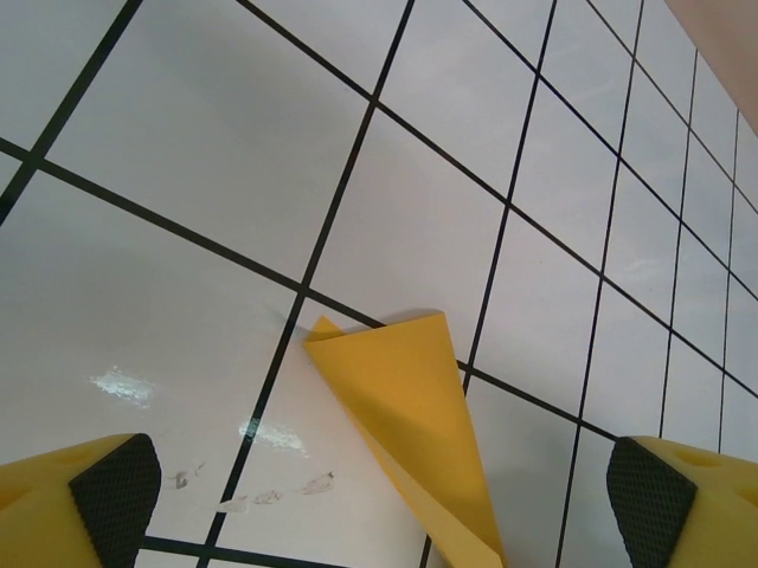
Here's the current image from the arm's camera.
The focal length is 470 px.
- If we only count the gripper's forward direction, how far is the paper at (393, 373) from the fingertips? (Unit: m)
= 0.104
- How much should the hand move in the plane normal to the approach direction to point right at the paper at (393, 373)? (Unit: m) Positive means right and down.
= (+0.006, +0.057)
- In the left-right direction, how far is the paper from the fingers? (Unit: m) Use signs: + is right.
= +0.006
